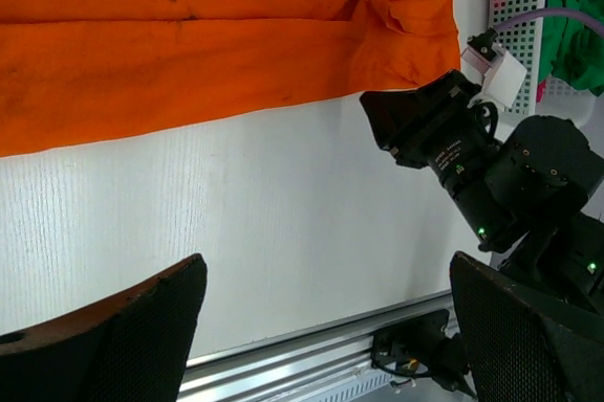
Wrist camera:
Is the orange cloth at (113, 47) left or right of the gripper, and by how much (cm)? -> I'd say 17cm to the left.
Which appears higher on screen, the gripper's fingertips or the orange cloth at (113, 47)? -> The orange cloth at (113, 47) is higher in the image.
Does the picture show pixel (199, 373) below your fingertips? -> Yes.
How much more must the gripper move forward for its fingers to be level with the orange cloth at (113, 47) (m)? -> Something like 0.23m.
